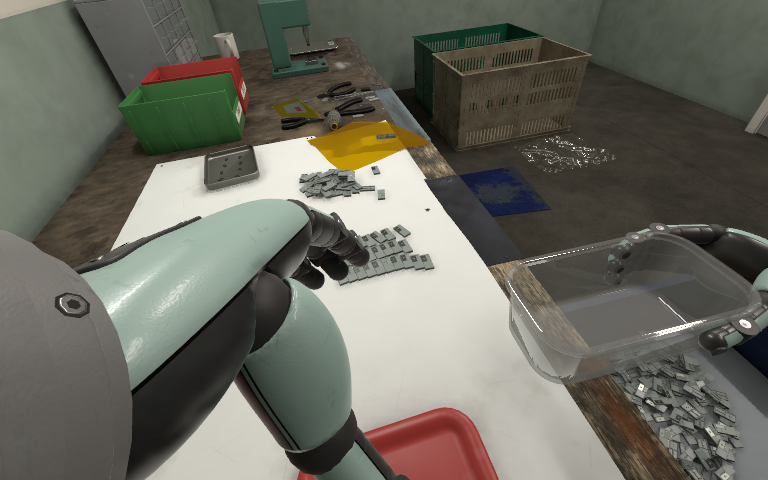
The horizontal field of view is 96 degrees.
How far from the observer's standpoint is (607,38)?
3.184m

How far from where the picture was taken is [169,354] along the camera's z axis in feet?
0.188

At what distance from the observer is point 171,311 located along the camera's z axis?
6.1 cm

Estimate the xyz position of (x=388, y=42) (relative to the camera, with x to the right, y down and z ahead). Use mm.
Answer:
(38, -1682, 2967)

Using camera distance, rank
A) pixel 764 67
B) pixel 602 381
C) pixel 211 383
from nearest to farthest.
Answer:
pixel 211 383 < pixel 602 381 < pixel 764 67

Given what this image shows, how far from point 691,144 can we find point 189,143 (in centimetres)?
270.6

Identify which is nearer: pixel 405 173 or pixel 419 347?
pixel 419 347

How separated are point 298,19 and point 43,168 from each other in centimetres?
87.1

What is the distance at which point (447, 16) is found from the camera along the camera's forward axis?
294.3 centimetres

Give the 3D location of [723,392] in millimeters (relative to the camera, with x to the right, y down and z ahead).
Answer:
(607, 273, 623)

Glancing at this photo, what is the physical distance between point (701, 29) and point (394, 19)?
7.221 ft

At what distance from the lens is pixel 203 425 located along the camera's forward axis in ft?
1.200

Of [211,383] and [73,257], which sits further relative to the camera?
[73,257]

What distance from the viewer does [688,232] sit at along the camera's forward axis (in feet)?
0.993

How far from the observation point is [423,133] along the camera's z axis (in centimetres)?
84.7

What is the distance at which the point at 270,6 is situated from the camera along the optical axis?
3.774 feet

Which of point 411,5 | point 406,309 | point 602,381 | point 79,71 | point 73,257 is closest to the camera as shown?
point 602,381

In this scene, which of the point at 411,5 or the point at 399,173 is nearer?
the point at 399,173

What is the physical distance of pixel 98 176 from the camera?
805 mm

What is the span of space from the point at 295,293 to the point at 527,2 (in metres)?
3.801

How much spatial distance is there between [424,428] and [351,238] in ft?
0.745

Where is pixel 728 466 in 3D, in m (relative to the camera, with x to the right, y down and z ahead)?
(0.530, 0.348, 0.536)

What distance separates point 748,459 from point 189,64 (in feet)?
4.986
